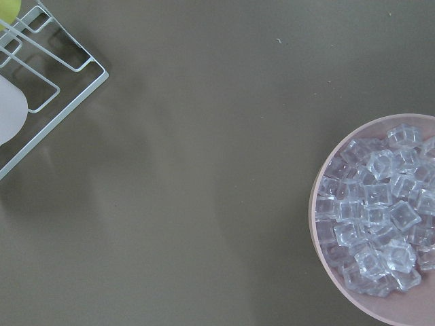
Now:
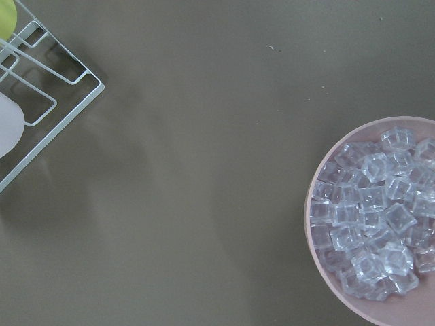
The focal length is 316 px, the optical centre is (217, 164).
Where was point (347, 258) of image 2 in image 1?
[350, 254]
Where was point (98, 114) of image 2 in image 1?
[102, 103]
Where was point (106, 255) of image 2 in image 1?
[107, 245]
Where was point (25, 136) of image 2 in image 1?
[27, 123]
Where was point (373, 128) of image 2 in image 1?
[380, 125]
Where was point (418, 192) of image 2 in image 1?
[423, 190]
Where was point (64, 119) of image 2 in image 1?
[67, 107]
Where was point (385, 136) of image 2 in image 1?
[391, 133]
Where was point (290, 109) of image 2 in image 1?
[296, 103]
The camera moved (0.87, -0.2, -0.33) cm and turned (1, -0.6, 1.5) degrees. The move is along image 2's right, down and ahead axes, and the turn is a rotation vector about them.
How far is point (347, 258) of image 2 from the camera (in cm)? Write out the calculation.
In image 1: (350, 254)
Lens distortion: small
With the camera's turn undone = (350, 254) rotated by (-1, 0.6, -1.5) degrees = (357, 257)
Disparity in x = 357 − 347 = 10 px
Pixels from centre = 357 − 217 = 140 px
Depth = (focal length × move right − pixels from centre × move ahead) / disparity = (316 × 0.87 − 140 × (-0.33)) / 10 = (274.92 − (-46.2)) / 10 = 321.12 / 10 = 32.1 cm
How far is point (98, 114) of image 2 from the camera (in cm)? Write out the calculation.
In image 1: (102, 103)
Lens distortion: small
With the camera's turn undone = (102, 103) rotated by (-1, 0.6, -1.5) degrees = (105, 112)
Disparity in x = 105 − 98 = 7 px, too small to triangulate
Estimated depth ≈ 40.5 cm
